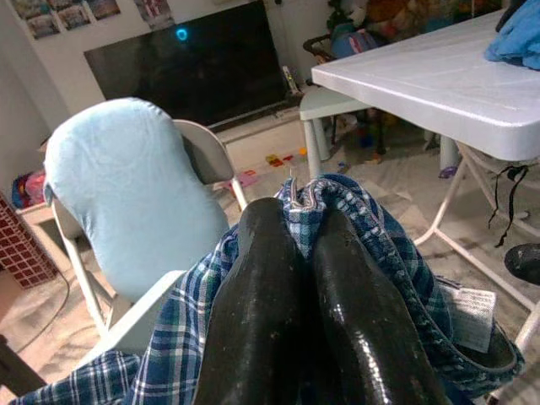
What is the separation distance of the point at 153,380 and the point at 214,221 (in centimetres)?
68.4

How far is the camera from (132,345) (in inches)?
14.18

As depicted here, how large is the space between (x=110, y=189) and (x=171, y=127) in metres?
0.19

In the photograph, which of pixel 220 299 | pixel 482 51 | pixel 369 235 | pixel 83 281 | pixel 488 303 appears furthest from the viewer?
pixel 83 281

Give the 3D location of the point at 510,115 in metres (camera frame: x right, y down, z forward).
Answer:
(0.265, -0.094, 0.376)

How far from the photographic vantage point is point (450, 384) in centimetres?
9.5

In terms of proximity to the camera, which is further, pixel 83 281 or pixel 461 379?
pixel 83 281

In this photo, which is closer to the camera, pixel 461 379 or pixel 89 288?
pixel 461 379

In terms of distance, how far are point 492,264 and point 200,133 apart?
40.96 inches

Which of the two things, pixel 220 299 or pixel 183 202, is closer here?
pixel 220 299

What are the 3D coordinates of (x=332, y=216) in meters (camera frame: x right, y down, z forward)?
(0.014, 0.004, 0.080)

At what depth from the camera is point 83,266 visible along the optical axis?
0.79 m

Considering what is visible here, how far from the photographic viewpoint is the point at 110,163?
0.74m

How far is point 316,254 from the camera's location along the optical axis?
0.07 metres

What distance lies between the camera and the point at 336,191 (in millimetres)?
88

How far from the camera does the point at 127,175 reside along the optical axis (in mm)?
748

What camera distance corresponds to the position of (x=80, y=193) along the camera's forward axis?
2.422ft

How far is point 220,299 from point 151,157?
0.75m

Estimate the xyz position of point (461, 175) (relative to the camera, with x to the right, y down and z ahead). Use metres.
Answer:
(0.598, -0.076, 1.075)

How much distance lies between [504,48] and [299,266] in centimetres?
63.4

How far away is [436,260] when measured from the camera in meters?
1.22

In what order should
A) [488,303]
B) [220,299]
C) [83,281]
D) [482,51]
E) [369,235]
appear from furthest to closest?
[83,281], [482,51], [488,303], [369,235], [220,299]
